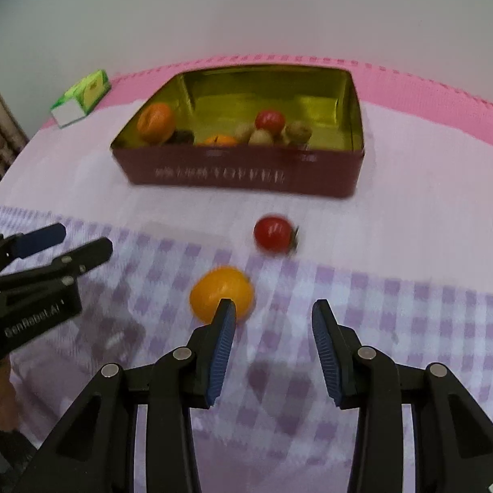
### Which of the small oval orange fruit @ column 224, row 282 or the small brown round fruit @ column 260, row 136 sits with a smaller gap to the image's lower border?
The small oval orange fruit.

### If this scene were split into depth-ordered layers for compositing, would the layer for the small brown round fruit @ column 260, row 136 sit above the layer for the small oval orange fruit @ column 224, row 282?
No.

